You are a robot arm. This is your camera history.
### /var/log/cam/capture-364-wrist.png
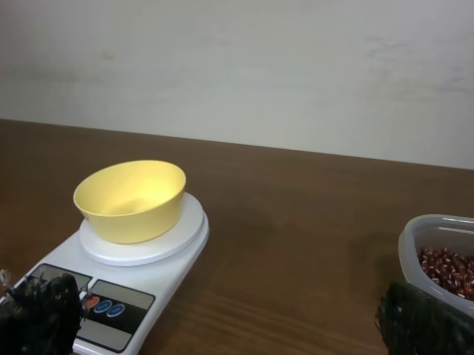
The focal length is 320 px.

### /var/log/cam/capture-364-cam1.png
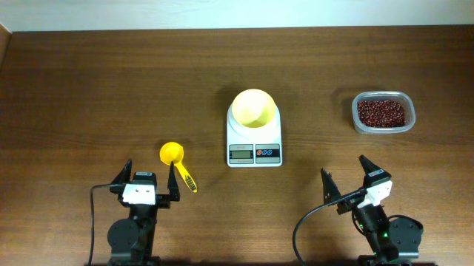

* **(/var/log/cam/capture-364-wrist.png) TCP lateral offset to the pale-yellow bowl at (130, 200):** left by 0.132 m
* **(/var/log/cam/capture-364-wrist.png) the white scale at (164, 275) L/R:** left
